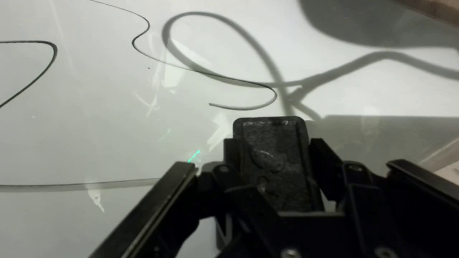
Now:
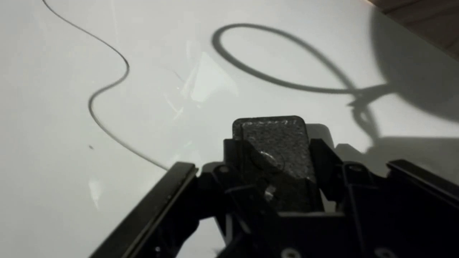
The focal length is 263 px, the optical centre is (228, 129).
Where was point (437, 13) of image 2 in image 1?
out of view
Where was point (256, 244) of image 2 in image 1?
on the gripper
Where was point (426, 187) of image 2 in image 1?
on the gripper
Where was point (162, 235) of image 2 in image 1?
on the gripper
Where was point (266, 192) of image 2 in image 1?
moved
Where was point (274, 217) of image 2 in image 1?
on the gripper
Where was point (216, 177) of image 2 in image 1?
on the gripper
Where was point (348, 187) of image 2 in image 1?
on the gripper
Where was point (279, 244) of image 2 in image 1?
on the gripper
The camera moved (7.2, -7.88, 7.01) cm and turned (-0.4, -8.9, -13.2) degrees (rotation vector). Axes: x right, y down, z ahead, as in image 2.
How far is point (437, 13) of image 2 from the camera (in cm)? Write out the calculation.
In image 1: out of view, so can't triangulate
Estimated depth ≈ 45.6 cm
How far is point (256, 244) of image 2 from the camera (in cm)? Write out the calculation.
In image 1: it moves with the camera, so can't triangulate
Estimated depth ≈ 7.5 cm
